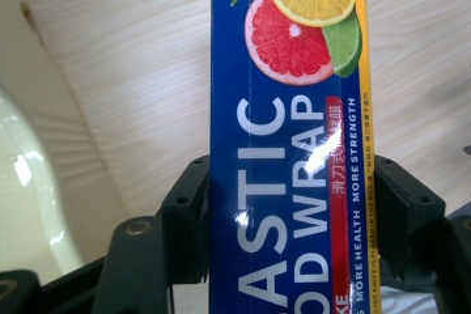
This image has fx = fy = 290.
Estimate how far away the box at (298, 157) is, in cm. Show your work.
Real span ~ 5.1 cm
Endpoints: (209, 157), (373, 157)
Apparent span = 373 - 209 = 164 px
Distance = focal length * real span / apparent span = 290 * 5.1 / 164 = 9.0 cm
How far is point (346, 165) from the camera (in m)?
0.09
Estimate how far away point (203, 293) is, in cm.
32.2
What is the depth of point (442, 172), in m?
0.39
